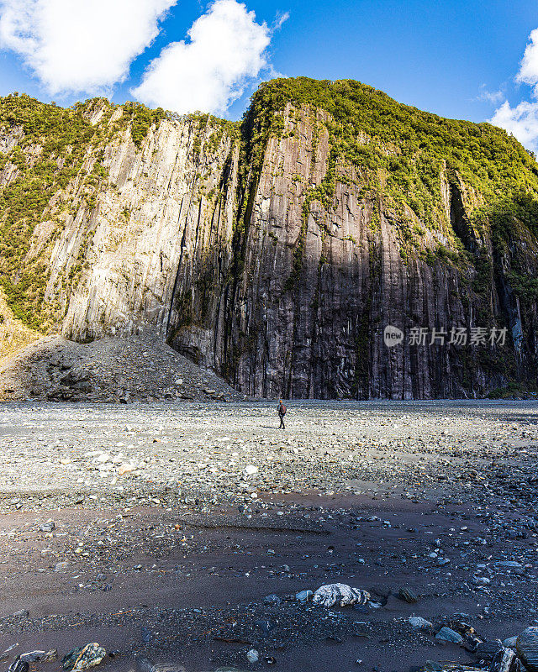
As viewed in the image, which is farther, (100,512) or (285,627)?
(100,512)

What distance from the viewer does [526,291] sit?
48000mm

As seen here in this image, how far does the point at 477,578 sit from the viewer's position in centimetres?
400

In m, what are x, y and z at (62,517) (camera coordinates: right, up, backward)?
(-3.16, -2.79, -5.77)

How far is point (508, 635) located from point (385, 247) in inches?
1790

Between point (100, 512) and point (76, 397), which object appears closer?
point (100, 512)

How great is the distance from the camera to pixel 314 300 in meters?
42.2

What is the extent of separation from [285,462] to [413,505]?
3443 mm

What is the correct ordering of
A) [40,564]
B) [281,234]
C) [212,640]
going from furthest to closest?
[281,234]
[40,564]
[212,640]

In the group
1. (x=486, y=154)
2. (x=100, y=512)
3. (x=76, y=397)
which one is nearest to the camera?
(x=100, y=512)

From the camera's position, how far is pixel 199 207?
160 ft

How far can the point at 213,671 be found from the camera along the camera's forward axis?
2695 mm

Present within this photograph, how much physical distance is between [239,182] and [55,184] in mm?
23998

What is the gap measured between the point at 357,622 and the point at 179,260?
46.7m

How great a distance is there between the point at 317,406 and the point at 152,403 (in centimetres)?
1283

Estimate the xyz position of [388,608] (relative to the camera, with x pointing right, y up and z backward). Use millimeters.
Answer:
(1118, -2546, -3516)

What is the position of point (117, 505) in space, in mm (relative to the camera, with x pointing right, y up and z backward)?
(-2522, -2815, -6262)

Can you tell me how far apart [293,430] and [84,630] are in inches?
454

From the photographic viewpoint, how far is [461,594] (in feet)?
12.3

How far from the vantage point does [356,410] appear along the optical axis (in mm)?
24484

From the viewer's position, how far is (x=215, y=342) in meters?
42.4

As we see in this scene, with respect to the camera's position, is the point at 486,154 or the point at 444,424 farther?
the point at 486,154

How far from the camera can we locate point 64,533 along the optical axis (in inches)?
206
